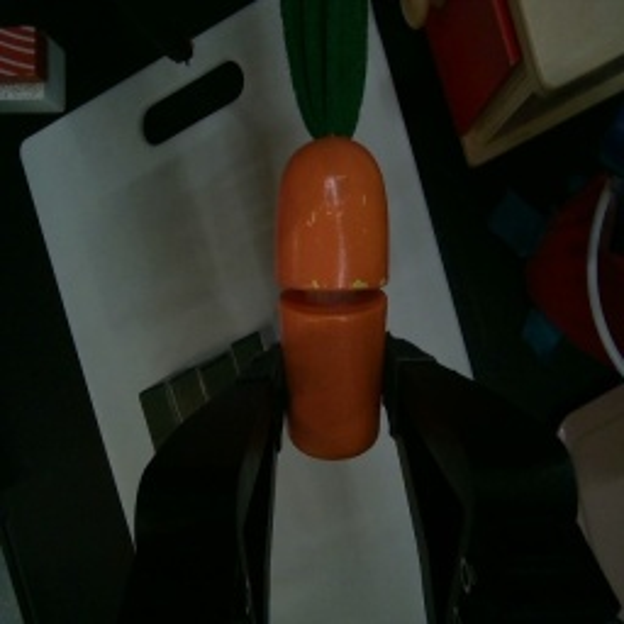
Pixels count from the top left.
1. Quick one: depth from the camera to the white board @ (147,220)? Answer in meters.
Around 0.26 meters.
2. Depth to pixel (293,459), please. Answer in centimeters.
25 centimeters, roughly.
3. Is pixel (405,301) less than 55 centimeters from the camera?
Yep.
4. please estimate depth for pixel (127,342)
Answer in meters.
Maybe 0.26 meters.
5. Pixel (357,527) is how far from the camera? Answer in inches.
That's 10 inches.
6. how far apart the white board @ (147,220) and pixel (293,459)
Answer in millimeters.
My estimate is 155 millimeters.
